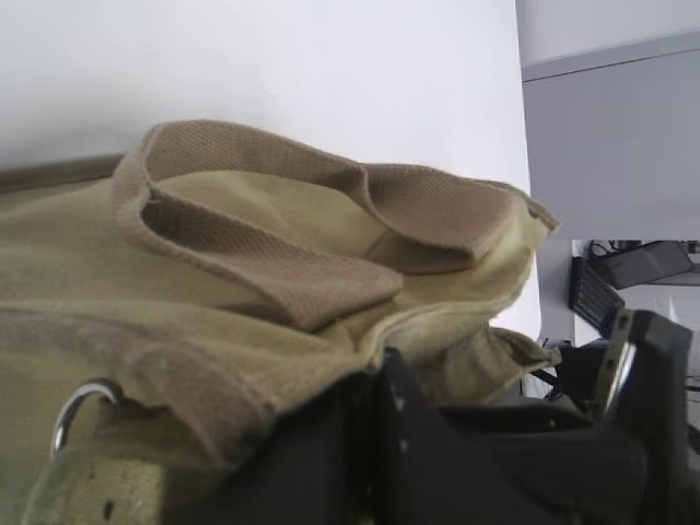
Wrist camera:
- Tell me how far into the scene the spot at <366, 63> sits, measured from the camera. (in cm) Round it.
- Approx. 44 cm
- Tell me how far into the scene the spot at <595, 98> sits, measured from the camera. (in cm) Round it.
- Approx. 117 cm
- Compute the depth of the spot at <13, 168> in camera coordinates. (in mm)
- Approx. 234 mm
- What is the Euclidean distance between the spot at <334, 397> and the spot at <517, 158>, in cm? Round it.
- Approx. 64 cm
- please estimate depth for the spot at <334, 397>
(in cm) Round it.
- Approx. 9 cm
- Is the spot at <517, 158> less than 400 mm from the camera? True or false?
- False
